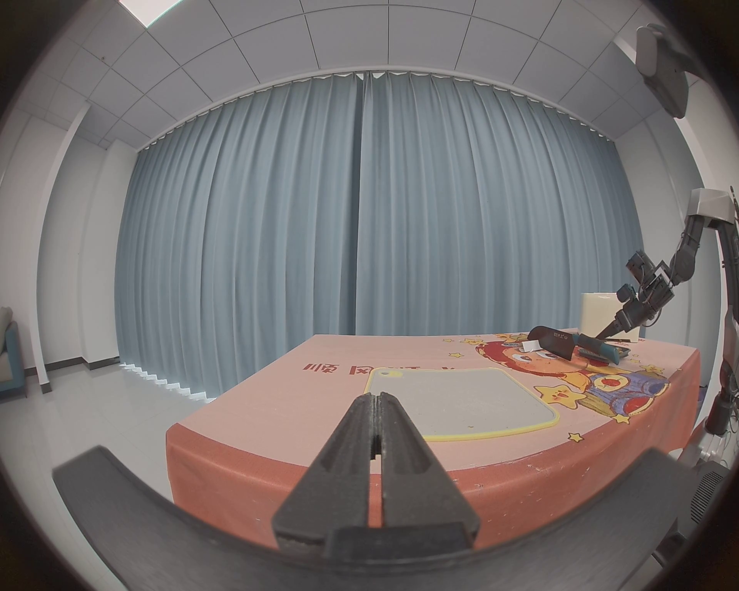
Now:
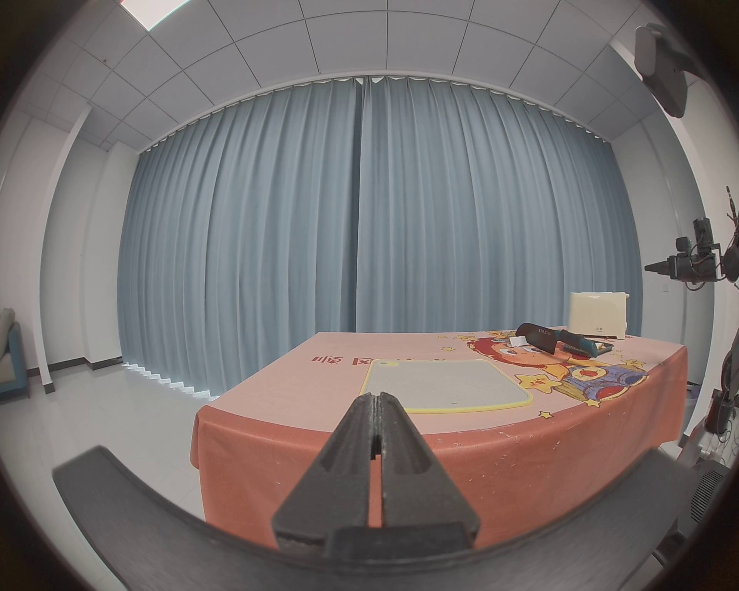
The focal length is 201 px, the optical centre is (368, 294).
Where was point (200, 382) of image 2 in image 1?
[196, 383]
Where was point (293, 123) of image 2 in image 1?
[291, 119]
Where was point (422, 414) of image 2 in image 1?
[436, 443]
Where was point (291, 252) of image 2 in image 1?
[288, 251]
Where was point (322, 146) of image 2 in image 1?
[321, 141]
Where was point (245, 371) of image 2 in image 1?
[241, 374]
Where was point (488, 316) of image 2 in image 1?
[493, 316]
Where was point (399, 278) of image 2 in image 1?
[401, 278]
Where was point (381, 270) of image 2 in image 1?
[382, 269]
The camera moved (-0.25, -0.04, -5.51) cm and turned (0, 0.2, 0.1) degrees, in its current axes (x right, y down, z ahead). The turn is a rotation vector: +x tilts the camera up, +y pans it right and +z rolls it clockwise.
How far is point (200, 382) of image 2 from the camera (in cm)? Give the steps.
In image 1: (196, 383)
Lens distortion: too large to triangulate
Depth by eye ≈ 133.8 cm
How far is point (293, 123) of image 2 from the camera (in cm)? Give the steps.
In image 1: (291, 119)
Lens distortion: too large to triangulate
Depth by eye ≈ 129.4 cm
